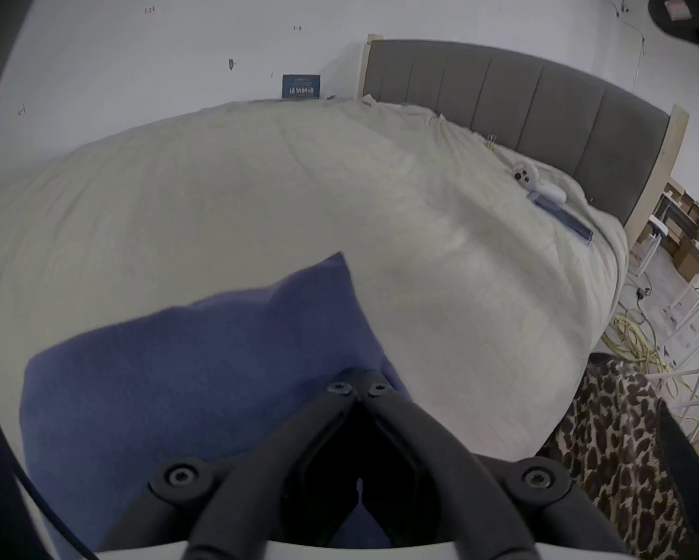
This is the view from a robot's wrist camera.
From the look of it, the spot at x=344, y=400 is 0.088 m from the camera.
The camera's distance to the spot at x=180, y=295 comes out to 0.185 m.
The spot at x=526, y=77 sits 0.396 m from the camera.
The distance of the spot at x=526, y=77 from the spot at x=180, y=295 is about 0.781 m.
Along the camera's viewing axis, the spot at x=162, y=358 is 0.136 m out.
